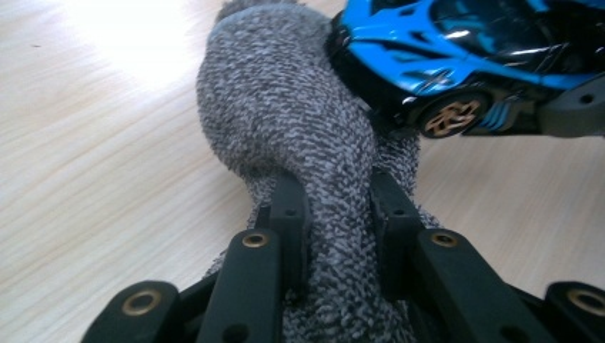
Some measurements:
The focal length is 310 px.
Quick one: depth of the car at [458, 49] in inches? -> The distance between the lens and the car at [458, 49] is 3.9 in.
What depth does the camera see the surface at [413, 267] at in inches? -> The range from the camera to the surface at [413, 267] is 2.7 in.
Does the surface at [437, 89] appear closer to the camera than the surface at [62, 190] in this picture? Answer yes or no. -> Yes
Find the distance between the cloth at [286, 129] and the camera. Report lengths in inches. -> The cloth at [286, 129] is at a depth of 3.2 in.
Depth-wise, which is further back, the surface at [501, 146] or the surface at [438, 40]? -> Looking at the surface at [501, 146] and the surface at [438, 40], the one further back is the surface at [501, 146].
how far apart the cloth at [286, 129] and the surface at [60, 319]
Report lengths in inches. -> The distance of the cloth at [286, 129] from the surface at [60, 319] is about 5.4 in.
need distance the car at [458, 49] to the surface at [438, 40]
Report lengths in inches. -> The Euclidean distance from the car at [458, 49] to the surface at [438, 40] measures 0.3 in.
